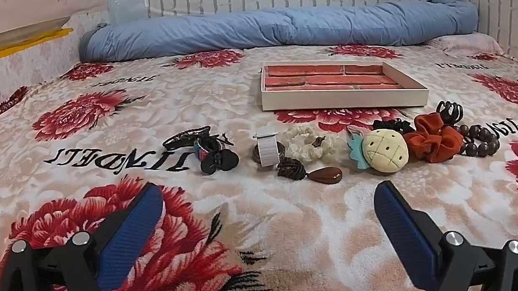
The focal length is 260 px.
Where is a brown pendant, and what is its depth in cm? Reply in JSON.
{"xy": [328, 175], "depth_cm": 28.0}
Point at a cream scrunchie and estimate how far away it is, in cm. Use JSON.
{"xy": [300, 147], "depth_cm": 32.6}
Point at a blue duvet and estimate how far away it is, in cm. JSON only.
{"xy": [390, 23], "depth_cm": 100.4}
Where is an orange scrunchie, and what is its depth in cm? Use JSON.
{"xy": [437, 141], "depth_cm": 25.4}
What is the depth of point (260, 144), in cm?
28.0
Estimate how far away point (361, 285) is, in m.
0.143
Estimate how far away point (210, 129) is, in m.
0.400
